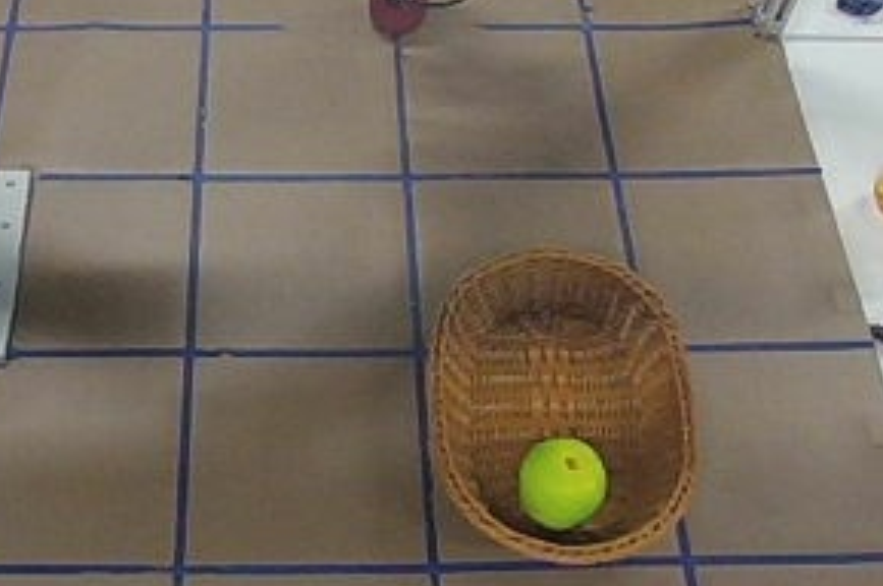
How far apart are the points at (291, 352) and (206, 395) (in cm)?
10.2
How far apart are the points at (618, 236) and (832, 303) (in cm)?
23.4
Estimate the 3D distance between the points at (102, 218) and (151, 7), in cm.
34.6
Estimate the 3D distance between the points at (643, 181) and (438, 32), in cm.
32.5
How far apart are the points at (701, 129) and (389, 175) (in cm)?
37.5
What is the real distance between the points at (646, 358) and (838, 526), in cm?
24.0
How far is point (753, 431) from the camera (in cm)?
112.7
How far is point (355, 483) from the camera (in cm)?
110.7
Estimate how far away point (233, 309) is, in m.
1.208
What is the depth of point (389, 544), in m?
1.075
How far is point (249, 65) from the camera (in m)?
1.389
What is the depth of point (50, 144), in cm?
131.9
